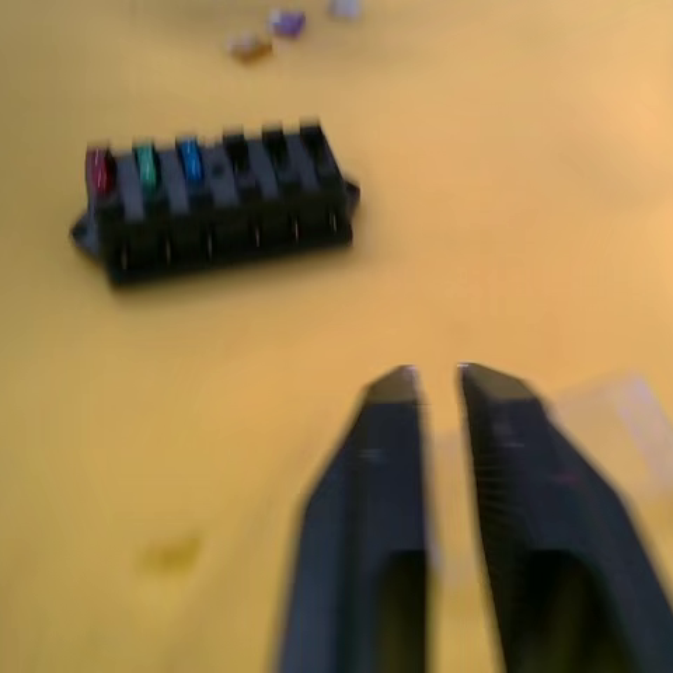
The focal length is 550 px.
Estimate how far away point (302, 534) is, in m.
0.07
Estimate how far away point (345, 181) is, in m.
0.21
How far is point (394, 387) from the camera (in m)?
0.09
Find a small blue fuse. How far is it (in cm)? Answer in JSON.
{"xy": [188, 150], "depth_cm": 18.7}
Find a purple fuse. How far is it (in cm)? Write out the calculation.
Position in the image: (288, 24)
Opposite edges: (269, 23), (304, 23)
Size in pixels = 304 − 269 = 35 px
Physical size ≈ 1.9 cm
Depth = focal length × physical size / size in pixels = 550 × 1.9 / 35 = 29.9 cm
